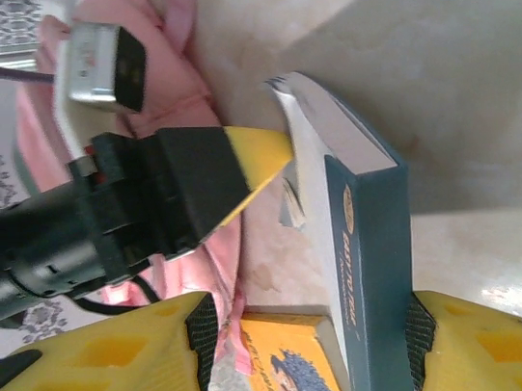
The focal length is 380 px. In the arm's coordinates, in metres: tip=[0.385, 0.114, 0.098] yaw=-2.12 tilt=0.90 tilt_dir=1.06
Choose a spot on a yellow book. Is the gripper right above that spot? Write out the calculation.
Yellow book: pixel (290, 356)
Where the gripper would land: (348, 286)
Offset right in the picture ≈ -0.118 m
Offset up in the picture ≈ -0.208 m
Picture right, in the arm's axes = (cos(yaw), sin(yaw)) = (cos(-2.12), sin(-2.12)) = (-0.522, -0.853)
Picture up, in the arm's axes = (-sin(yaw), cos(yaw)) = (0.853, -0.522)
Move = offset right × picture right + offset up × picture up = -0.118 × (-0.522, -0.853) + (-0.208) × (0.853, -0.522) = (-0.116, 0.209) m
New position = tip + move = (0.385, 0.114) + (-0.116, 0.209) = (0.269, 0.323) m
Length of the move = √((-0.116)² + 0.209²) = 0.239 m
Lined up (within 0.02 m)? 0.239 ≥ 0.02, so no
